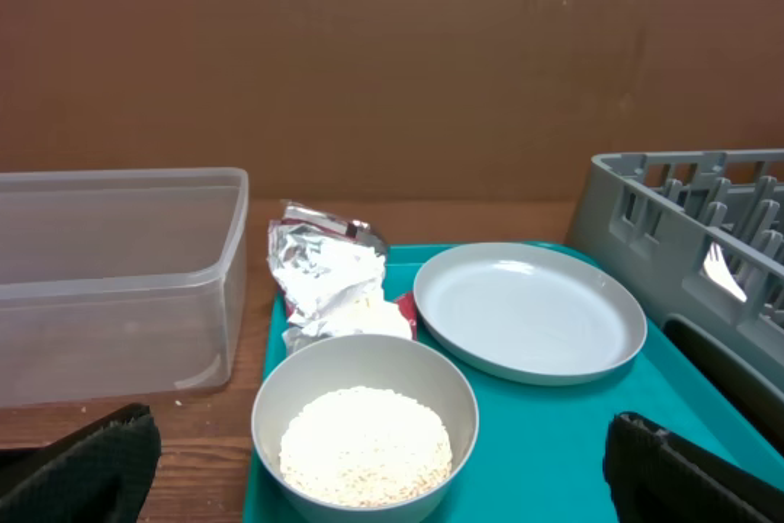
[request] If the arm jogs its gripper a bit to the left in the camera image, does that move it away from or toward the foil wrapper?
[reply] toward
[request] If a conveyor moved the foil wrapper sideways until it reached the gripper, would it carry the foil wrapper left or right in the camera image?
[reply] right
